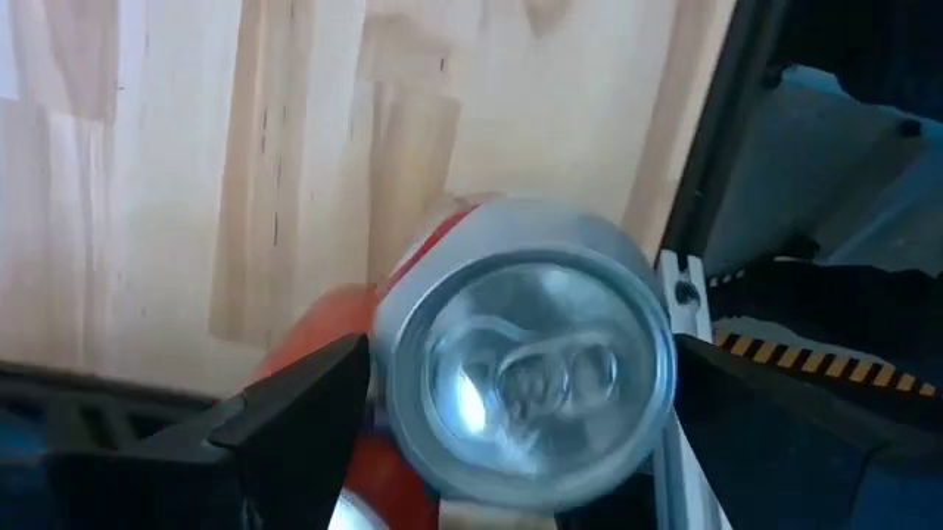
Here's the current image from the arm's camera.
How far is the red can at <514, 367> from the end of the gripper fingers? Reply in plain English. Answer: Distance from the fingertips to the red can at <514, 367>: 1.8 centimeters.
